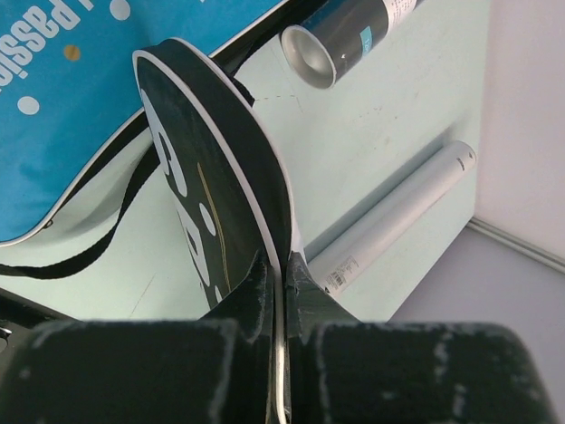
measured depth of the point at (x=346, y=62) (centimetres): 31.7
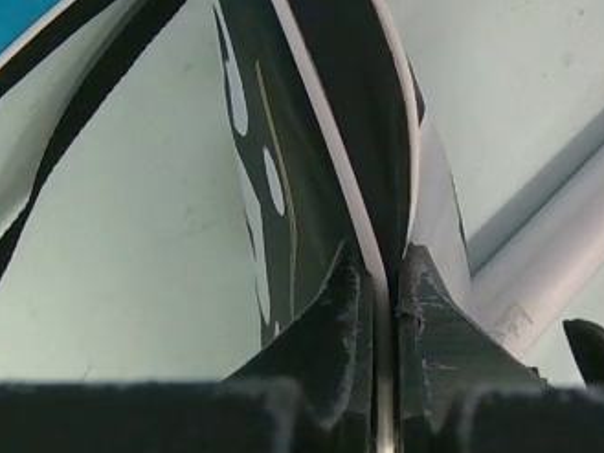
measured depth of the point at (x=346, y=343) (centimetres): 9.4
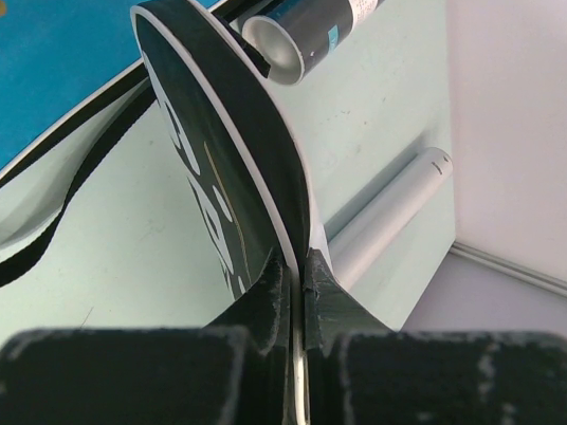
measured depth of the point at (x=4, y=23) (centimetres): 21.4
